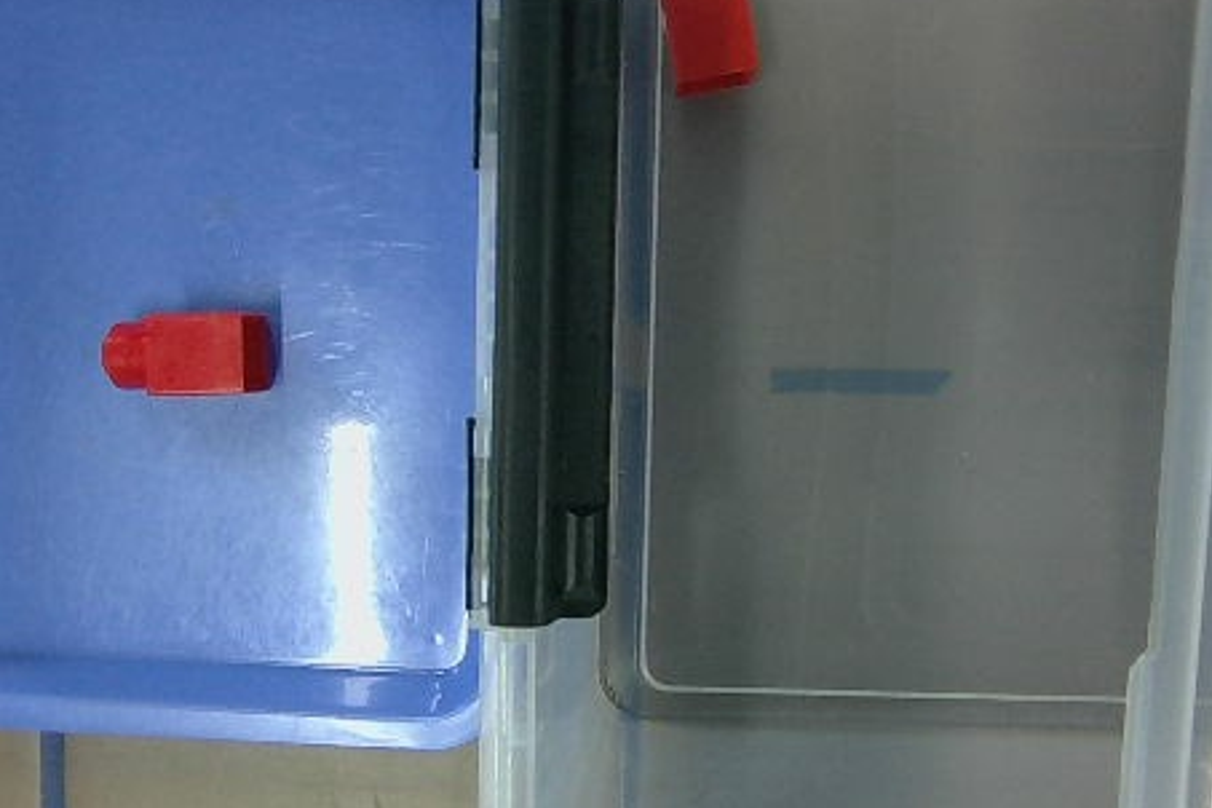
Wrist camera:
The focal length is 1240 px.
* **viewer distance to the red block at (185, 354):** 468 millimeters
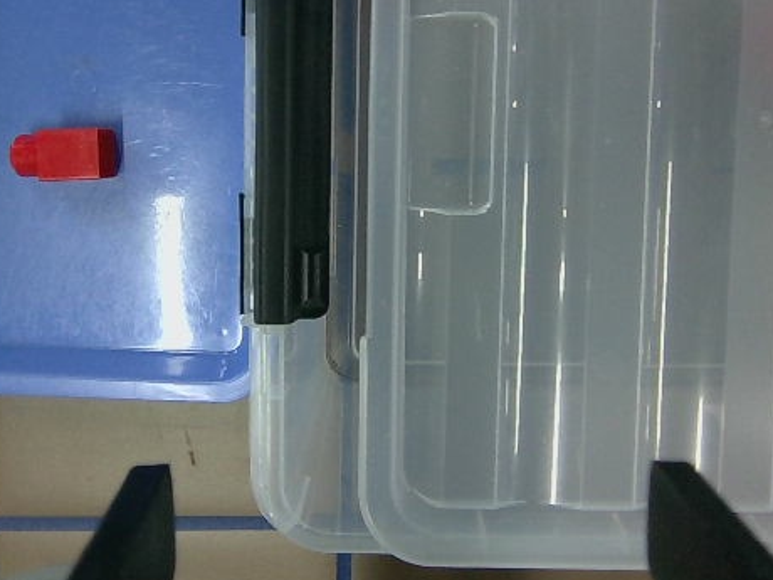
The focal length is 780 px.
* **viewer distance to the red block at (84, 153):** 466 millimeters
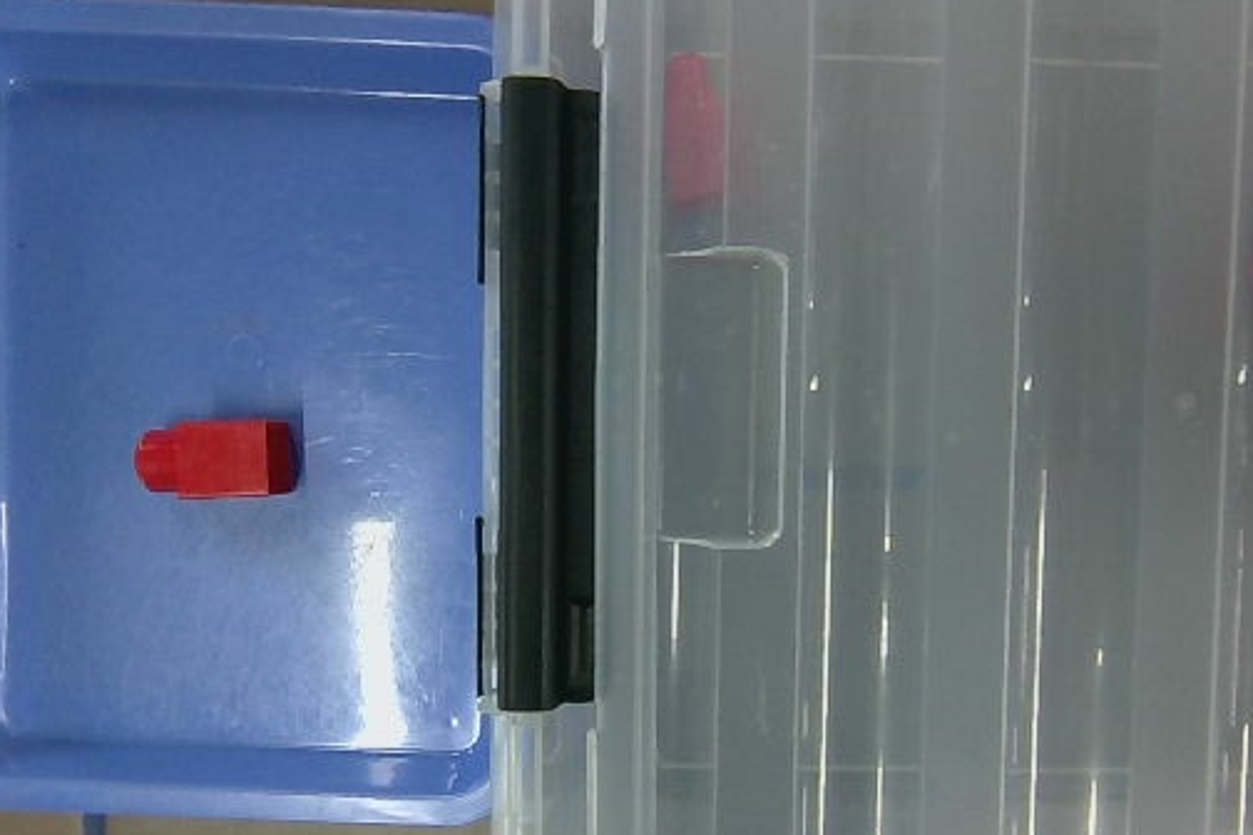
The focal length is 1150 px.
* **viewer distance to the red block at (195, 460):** 464 millimeters
